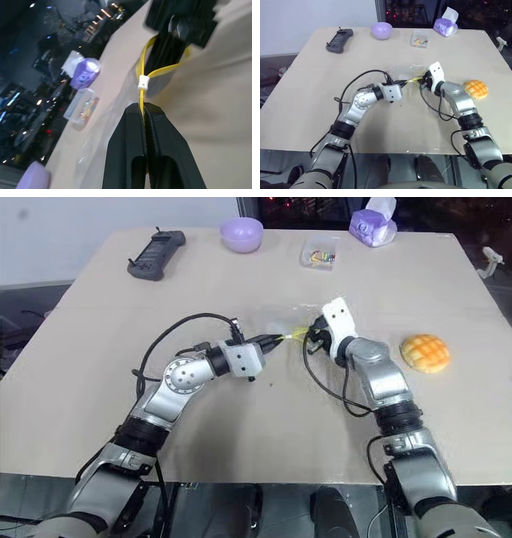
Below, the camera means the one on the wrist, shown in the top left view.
Operator: How much larger is the depth of the spot at (89, 138) than that of the small white slider located at (143, 82)? Answer in mm. Return JSON.
Robot: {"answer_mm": 239}
Operator: Could you estimate how far the spot at (185, 147) is from the camera? Answer in mm. Return JSON.
Robot: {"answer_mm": 64}
Operator: I need to know if the spot at (89, 168) is closer than 100 mm to the camera. Return JSON.
Robot: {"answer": false}
Operator: In terms of distance to the camera, which is greater: the spot at (204, 54) or the spot at (50, 158)? Return JSON.
Robot: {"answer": "spot at (50, 158)"}
Operator: At what distance from the camera does the spot at (38, 182) appear? Answer in mm. Return JSON.
Robot: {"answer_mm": 359}
Operator: What's the distance to the spot at (185, 116) from the camera position? Answer in mm. Return JSON.
Robot: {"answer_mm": 171}
